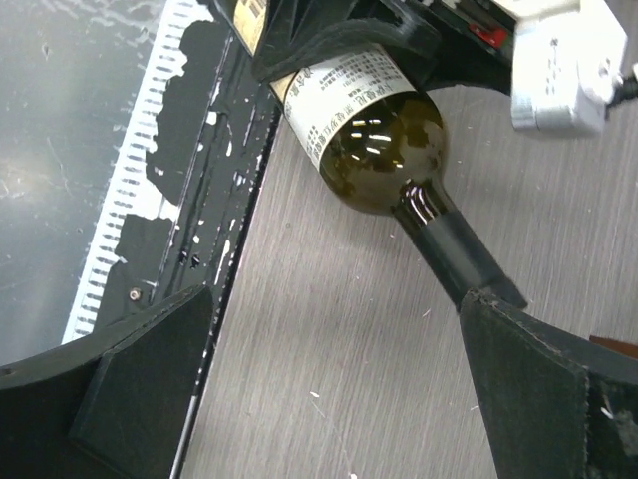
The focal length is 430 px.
**Of the two, the spot at pixel 451,217 and the spot at pixel 613,400, which is closest to the camera?**
the spot at pixel 613,400

**Figure out the depth difference between the spot at pixel 603,45 and the closer spot at pixel 568,433
A rough figure will do.**
7 cm

**Which sits closer to the camera, the spot at pixel 401,400 or the spot at pixel 359,59, in this frame?**
the spot at pixel 359,59

**How far into the scene is the spot at pixel 595,447, counting from the camera? A rough figure will do.**
7 cm

**Not the pixel distance, the real one: how far is the spot at pixel 401,400 from the spot at pixel 451,217? A rough figure will do.**
23 cm

